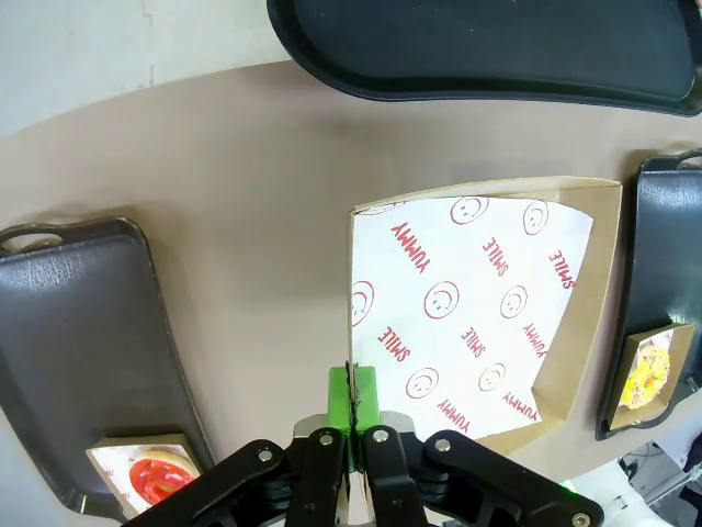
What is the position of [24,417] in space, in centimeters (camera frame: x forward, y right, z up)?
(35.8, -41.8, -19.1)

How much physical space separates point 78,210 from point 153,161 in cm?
9.1

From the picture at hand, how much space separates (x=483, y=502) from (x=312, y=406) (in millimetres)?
331

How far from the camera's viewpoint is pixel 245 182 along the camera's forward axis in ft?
1.05

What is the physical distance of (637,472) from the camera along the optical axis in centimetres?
203.1

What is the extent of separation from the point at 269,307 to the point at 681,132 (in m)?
0.53

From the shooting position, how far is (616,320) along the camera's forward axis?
413mm

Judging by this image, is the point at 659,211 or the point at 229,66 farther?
the point at 659,211

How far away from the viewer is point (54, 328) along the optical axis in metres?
0.33

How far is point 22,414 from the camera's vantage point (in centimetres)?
35.6

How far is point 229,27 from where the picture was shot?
28.0cm

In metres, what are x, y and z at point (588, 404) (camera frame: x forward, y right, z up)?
(0.454, 0.325, -0.186)

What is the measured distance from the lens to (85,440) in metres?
0.38

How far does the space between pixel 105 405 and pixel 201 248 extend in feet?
0.73

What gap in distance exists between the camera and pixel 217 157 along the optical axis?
1.018ft

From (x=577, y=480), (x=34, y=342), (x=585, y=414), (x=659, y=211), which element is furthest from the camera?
(x=577, y=480)

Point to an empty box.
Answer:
(471, 306)

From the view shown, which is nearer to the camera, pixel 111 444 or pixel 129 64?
pixel 129 64
